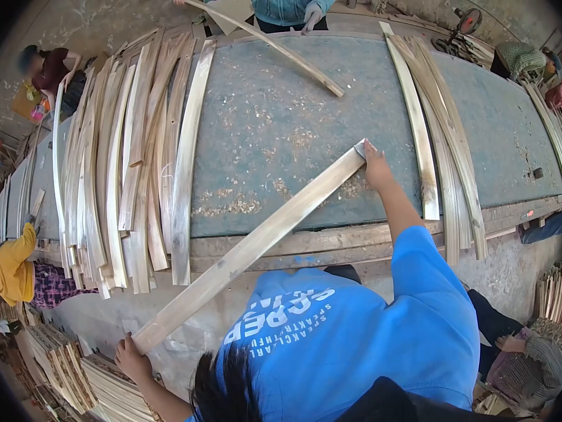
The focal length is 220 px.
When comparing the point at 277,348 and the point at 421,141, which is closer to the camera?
the point at 277,348

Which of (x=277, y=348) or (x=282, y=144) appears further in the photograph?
(x=282, y=144)

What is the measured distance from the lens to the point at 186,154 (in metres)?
0.617

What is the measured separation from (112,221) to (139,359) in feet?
1.441

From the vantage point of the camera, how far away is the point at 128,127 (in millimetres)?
645

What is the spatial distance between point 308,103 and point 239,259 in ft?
1.726

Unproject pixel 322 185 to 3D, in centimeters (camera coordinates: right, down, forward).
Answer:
(10.7, -6.7, 54.6)

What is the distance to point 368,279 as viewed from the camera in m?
1.284

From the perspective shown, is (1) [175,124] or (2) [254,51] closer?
(1) [175,124]

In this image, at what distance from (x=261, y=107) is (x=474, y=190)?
2.579 feet

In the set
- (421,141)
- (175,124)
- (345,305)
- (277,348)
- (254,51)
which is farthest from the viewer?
(254,51)

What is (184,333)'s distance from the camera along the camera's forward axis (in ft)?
4.383

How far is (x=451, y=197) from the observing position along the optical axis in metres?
0.528

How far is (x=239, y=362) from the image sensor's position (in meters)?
0.203

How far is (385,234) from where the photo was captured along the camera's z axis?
0.559 metres

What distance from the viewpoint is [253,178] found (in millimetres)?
621

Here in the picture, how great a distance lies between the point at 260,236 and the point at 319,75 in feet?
1.750

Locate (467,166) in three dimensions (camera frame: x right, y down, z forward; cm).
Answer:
(64.1, -15.5, 52.6)

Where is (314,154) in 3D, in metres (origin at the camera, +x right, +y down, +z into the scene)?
(0.097, -0.166, 0.618)

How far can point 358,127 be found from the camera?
2.040 feet

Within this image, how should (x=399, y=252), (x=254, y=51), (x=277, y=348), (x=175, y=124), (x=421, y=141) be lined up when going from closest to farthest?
1. (x=277, y=348)
2. (x=399, y=252)
3. (x=421, y=141)
4. (x=175, y=124)
5. (x=254, y=51)

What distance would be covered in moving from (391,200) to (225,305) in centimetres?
126.9

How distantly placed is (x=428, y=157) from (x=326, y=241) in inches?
17.04
